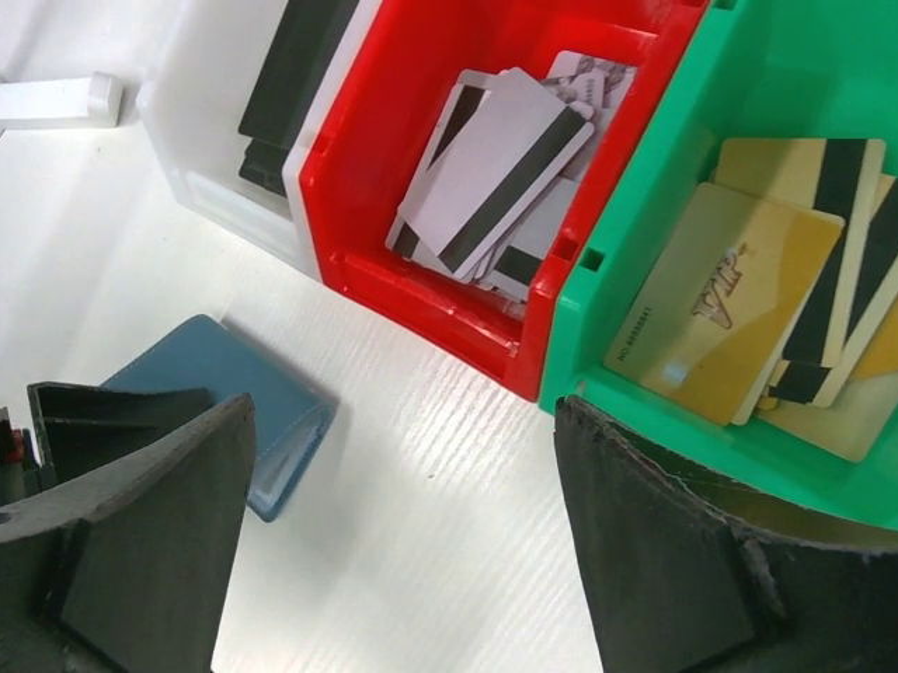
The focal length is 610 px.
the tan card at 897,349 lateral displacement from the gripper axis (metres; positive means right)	0.17
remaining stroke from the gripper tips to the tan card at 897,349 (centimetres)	5
